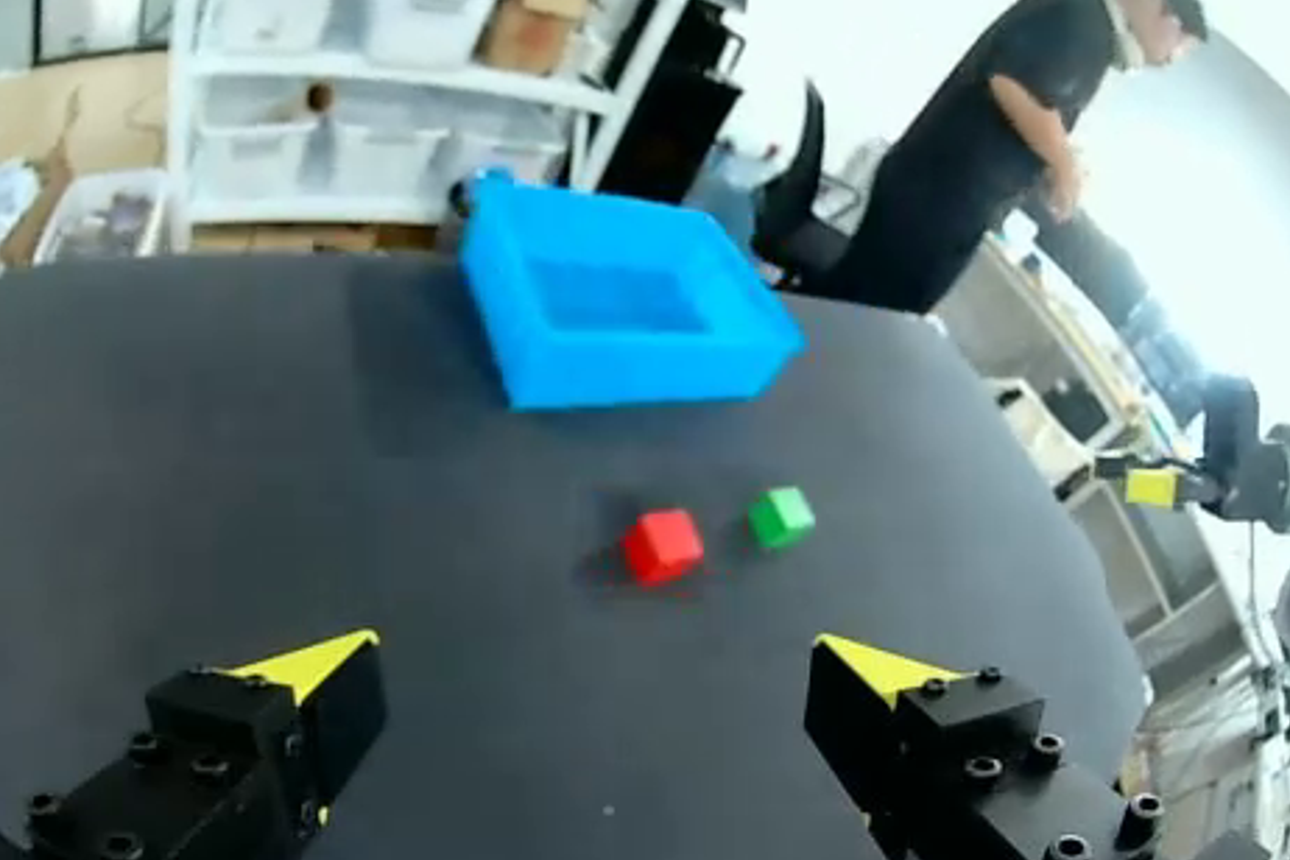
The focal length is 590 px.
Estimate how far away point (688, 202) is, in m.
1.91
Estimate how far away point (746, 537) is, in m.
0.39
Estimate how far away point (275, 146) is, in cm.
113.8
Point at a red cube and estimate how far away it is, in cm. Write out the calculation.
Location: (660, 545)
Opposite edges: (623, 560), (698, 530)
Size in pixels = sqrt((698 - 623)^2 + (560 - 530)^2) = 81 px
True size: about 4.7 cm
Distance from the camera = focal length * true size / size in pixels = 590 * 4.7 / 81 = 34.2 cm
